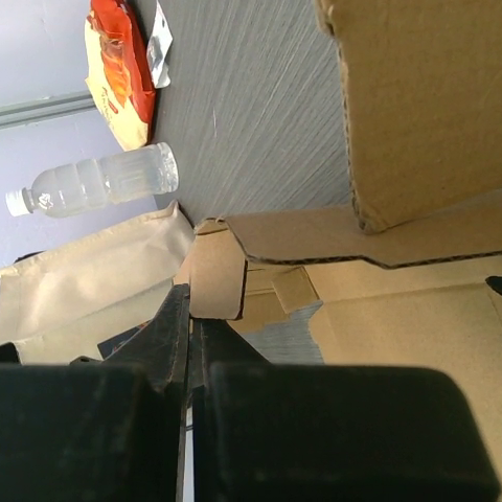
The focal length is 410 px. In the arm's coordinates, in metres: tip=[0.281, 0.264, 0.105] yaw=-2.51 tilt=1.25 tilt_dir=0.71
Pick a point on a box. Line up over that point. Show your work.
Box: at (405, 297)
Where the gripper would land: (396, 241)
Error right in the picture ≈ 0.018 m
Error up in the picture ≈ -0.017 m
Picture right, in the arm's axes = (cos(yaw), sin(yaw)) = (cos(-2.51), sin(-2.51)) = (-0.807, -0.590)
Picture up, in the arm's axes = (-sin(yaw), cos(yaw)) = (0.590, -0.807)
Move = error right × picture right + error up × picture up = 0.018 × (-0.807, -0.590) + (-0.017) × (0.590, -0.807) = (-0.025, 0.003) m
Goal = tip + move = (0.281, 0.264) + (-0.025, 0.003) = (0.256, 0.267) m
Distance to move = √((-0.025)² + 0.003²) = 0.025 m
Lined up already (within 0.02 m)? 0.025 ≥ 0.02, so no
